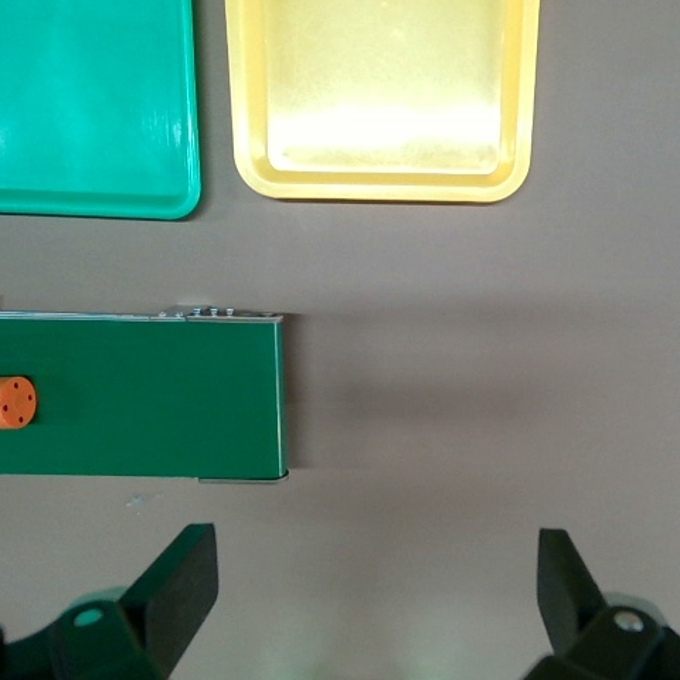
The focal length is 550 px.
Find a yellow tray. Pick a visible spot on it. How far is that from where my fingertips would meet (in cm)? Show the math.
Where the fingertips would meet: pixel (382, 541), depth ≈ 16.4 cm
Yellow tray: pixel (369, 99), depth ≈ 50.2 cm
Forward = object depth - fingertip depth = 50.2 - 16.4 = 33.8 cm
Right of the fingertips ≈ -3.5 cm
Down from the fingertips ≈ -28.3 cm
Distance = √(forward² + right² + down²) = √(33.8² + (-3.5)² + (-28.3)²) = 44.2 cm
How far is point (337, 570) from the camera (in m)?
0.618
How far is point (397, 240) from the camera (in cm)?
53.2
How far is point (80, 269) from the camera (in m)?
0.534
